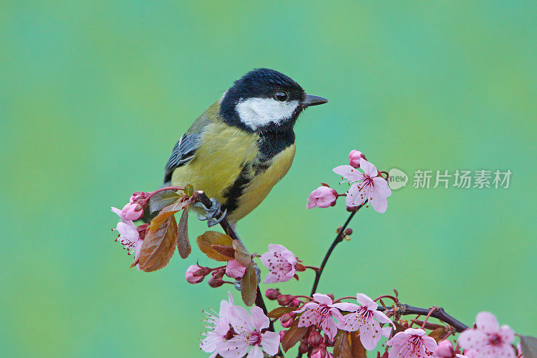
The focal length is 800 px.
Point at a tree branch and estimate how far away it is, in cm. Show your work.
Location: (235, 237)
Edges: (200, 190), (272, 331)
Apparent span = sqrt((272 - 200)**2 + (331 - 190)**2) = 158 px
Real span ~ 6.3 cm
Distance from the camera = focal length * real span / apparent span = 800 * 6.3 / 158 = 31.9 cm
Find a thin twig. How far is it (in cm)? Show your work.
Location: (331, 249)
Edges: (311, 293), (366, 201)
Apparent span = sqrt((366 - 311)**2 + (293 - 201)**2) = 107 px
Real span ~ 4.2 cm
Distance from the camera = focal length * real span / apparent span = 800 * 4.2 / 107 = 31.4 cm
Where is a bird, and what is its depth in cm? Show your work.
Location: (241, 142)
Edges: (203, 190), (293, 80)
Apparent span = sqrt((293 - 203)**2 + (190 - 80)**2) = 142 px
Real span ~ 7.4 cm
Distance from the camera = focal length * real span / apparent span = 800 * 7.4 / 142 = 41.7 cm
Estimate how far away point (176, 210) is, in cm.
30.1
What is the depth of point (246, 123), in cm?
41.3
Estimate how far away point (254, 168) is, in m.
0.40
